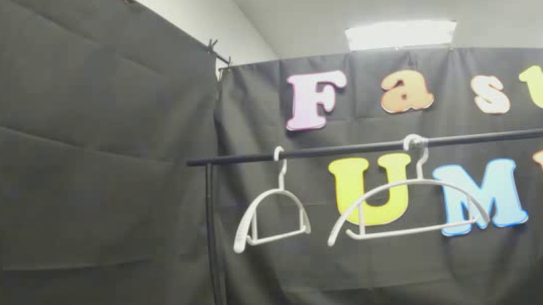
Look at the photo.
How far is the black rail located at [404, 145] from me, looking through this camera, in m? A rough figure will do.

Depth: 0.59 m.

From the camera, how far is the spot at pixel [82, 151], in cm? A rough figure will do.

It's about 91 cm away.

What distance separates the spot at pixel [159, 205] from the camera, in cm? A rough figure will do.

I'd estimate 116 cm.

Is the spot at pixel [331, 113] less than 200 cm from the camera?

Yes.

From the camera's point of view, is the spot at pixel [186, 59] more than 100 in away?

No.

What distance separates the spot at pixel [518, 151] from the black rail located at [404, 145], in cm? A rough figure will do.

Around 76 cm, point to point.

